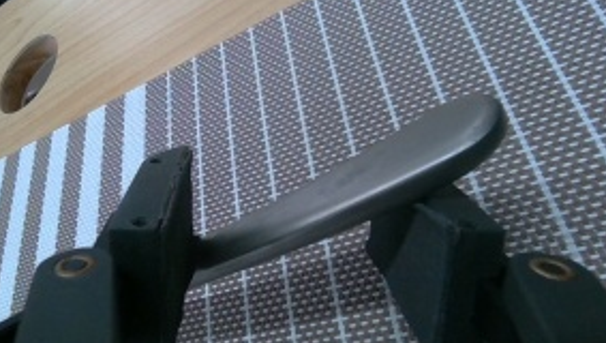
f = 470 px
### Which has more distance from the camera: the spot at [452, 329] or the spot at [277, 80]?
The spot at [277, 80], I'd say.

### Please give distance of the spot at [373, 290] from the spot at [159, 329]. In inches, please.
My estimate is 2.2 in.

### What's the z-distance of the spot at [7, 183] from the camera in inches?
Close to 8.0 in.

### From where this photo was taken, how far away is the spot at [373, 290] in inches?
4.5 in, roughly.

